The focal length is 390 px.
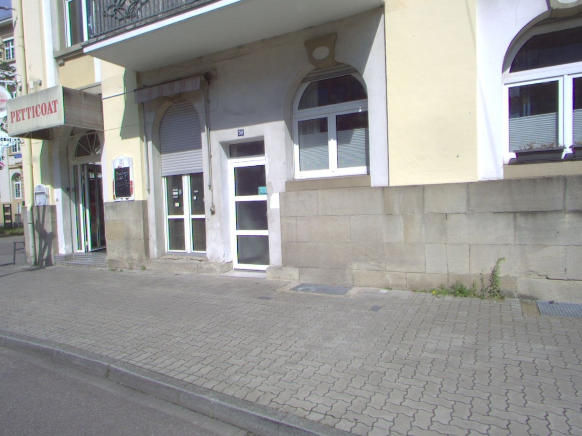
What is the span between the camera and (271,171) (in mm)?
7041

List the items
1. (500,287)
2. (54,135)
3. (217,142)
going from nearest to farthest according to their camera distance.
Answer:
(500,287) < (217,142) < (54,135)

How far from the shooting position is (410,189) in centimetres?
582

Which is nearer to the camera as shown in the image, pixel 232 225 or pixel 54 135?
pixel 232 225

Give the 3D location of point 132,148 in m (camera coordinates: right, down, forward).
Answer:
(-3.47, -1.47, 8.49)

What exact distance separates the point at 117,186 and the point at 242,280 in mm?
3962

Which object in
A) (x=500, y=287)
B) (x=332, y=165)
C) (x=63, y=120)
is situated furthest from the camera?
(x=63, y=120)

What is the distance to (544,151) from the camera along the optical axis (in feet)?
17.1

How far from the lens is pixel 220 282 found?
6.92 meters

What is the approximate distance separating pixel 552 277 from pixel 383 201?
2.31 metres

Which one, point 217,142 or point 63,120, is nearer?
point 217,142

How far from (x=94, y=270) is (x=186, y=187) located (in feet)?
9.36

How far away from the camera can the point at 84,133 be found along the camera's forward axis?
9.88 meters

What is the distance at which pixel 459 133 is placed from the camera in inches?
219

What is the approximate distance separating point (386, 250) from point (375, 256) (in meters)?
0.18

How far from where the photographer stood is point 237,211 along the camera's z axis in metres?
7.82

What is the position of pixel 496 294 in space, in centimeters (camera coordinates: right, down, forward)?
(274, 97, 535)

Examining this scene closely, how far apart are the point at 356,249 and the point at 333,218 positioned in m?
0.59

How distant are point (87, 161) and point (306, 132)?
19.8 feet

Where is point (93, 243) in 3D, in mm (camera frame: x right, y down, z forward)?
(-5292, 655, 10364)

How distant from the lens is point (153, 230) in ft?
27.7

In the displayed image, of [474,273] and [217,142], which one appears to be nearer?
[474,273]

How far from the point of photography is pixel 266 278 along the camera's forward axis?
700cm
